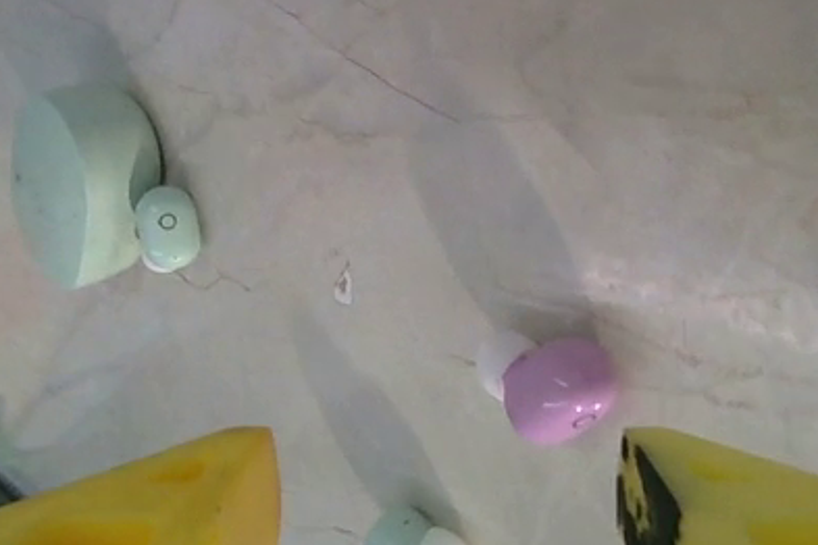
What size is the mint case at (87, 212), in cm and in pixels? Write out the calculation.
True size: about 5.4 cm
Endpoints: (87, 84), (87, 283)
Size in the image = 283 - 84 = 199 px
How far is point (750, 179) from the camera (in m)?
0.116
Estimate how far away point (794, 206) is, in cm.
11.3
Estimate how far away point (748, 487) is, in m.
0.073
